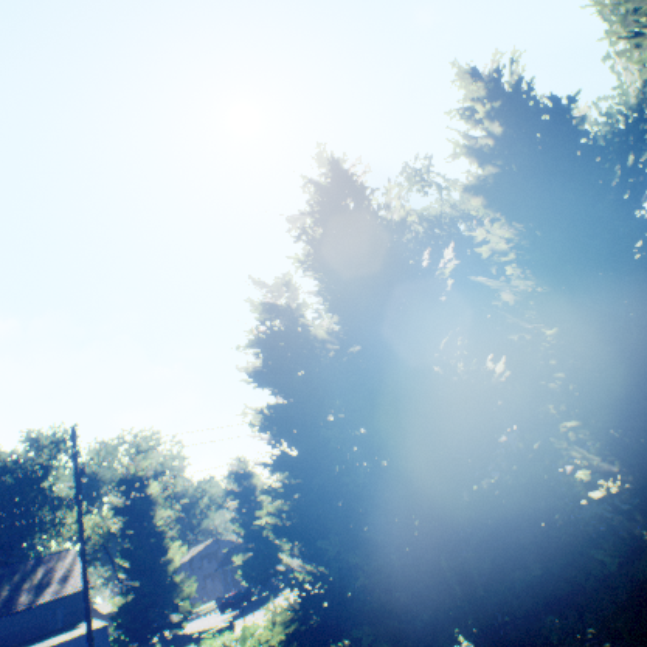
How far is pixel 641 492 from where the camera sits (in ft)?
28.7

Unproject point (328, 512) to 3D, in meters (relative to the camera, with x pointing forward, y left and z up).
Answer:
(14.08, -0.23, -5.05)

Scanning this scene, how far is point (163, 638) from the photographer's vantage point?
4593 cm

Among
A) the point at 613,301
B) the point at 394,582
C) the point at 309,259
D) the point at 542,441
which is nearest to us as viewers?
the point at 613,301

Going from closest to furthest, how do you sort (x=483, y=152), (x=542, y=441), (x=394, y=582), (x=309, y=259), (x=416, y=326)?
1. (x=394, y=582)
2. (x=483, y=152)
3. (x=416, y=326)
4. (x=309, y=259)
5. (x=542, y=441)

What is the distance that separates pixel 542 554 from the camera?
10543mm

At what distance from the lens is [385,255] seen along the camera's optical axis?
40.8 ft

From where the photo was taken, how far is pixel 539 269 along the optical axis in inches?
327

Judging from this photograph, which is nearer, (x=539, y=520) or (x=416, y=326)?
(x=539, y=520)

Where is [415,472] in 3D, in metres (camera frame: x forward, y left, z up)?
(10.86, -2.03, -3.16)

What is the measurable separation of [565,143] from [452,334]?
496cm

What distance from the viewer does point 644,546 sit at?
6.96 meters

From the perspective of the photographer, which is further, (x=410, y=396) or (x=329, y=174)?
(x=329, y=174)

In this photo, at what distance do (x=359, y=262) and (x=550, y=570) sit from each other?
801cm

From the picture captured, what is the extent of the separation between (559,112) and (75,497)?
74.4 feet

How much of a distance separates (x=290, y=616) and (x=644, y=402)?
10.6 m

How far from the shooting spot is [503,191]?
9.53m

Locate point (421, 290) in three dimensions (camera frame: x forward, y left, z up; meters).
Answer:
(11.95, -2.44, 0.83)

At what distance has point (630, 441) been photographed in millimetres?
7863

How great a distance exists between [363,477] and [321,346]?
3.23 metres

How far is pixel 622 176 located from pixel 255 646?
2213cm

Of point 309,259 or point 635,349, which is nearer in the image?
point 635,349

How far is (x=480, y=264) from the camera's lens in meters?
29.6
